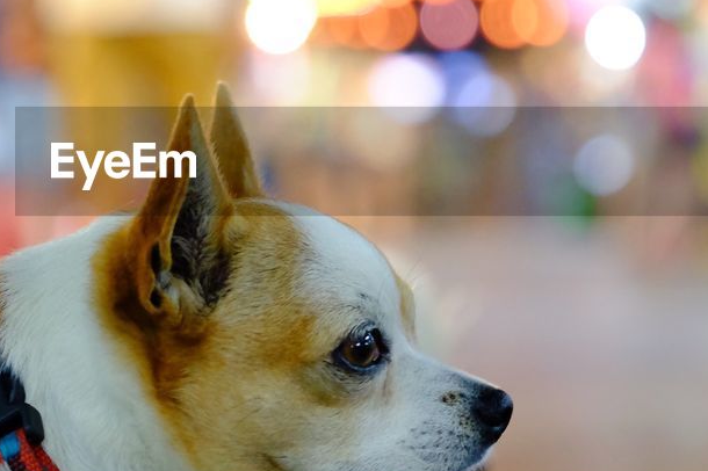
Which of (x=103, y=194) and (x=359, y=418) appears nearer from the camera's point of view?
(x=359, y=418)

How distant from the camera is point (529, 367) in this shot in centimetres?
522

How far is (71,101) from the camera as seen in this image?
3263mm

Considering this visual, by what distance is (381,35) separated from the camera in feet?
97.3

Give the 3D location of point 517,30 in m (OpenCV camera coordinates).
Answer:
(3.42, -4.31, 30.32)

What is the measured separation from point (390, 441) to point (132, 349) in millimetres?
217

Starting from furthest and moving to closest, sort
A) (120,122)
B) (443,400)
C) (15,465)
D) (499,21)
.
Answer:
(499,21) → (120,122) → (443,400) → (15,465)

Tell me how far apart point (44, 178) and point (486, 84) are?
27874 millimetres

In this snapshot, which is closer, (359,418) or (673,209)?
(359,418)

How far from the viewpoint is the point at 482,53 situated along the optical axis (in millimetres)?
33645

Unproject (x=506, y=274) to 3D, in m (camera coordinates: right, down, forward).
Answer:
(1.02, 0.26, 9.77)

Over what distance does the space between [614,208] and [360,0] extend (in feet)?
25.8

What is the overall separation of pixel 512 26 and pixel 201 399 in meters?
30.0

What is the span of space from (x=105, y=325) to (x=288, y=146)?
9705 mm

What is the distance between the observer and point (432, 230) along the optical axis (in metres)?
16.1

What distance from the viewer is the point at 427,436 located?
1.15 metres

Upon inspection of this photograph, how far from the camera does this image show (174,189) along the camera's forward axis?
102 cm

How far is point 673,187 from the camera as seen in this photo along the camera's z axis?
10959 mm

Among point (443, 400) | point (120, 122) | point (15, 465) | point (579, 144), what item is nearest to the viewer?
point (15, 465)

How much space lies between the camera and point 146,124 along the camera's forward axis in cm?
297

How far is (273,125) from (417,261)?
24.8ft

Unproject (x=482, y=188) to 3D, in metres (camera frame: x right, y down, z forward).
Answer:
(1.71, -0.64, 19.40)

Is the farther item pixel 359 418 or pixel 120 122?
pixel 120 122
